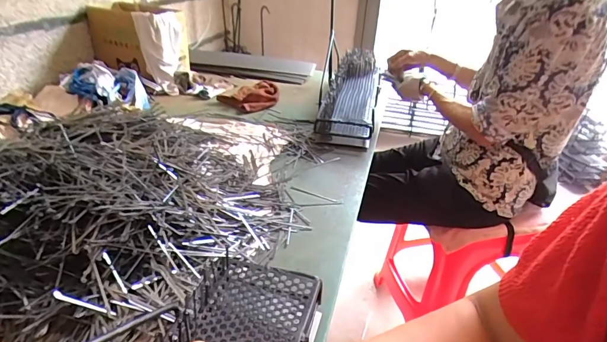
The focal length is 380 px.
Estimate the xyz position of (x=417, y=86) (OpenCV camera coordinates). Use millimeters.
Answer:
(329, -244, 1083)

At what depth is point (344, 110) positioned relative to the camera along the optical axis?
48.71 inches

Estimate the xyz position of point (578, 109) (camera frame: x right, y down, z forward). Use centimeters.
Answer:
(60.3, -13.5, 82.4)

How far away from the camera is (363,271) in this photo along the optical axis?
1.594 m

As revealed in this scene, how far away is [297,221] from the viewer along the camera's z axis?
73.3 centimetres

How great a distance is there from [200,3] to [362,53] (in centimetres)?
123.6

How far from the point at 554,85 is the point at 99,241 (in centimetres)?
87.1

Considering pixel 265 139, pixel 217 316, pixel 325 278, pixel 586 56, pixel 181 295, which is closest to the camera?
pixel 217 316

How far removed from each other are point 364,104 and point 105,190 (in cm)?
91.1

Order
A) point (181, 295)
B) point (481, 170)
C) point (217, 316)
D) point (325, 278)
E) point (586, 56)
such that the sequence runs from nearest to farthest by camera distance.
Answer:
point (217, 316)
point (181, 295)
point (325, 278)
point (586, 56)
point (481, 170)

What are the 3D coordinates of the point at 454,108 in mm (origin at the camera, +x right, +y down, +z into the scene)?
(384, -159, 951)

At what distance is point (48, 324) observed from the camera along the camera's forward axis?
498 mm

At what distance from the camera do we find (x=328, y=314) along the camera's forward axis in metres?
0.540

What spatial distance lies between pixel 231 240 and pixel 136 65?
101.7cm

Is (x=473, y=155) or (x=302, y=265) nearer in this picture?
(x=302, y=265)

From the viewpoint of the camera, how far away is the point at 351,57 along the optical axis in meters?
1.522

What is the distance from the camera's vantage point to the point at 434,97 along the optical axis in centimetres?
97.8

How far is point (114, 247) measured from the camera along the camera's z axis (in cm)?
53.8

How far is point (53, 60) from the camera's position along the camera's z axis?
1276mm

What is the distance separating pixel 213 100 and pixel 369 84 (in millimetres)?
545

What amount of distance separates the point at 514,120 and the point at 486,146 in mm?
110

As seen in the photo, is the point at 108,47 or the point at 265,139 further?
the point at 108,47

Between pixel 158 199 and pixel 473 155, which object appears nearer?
pixel 158 199
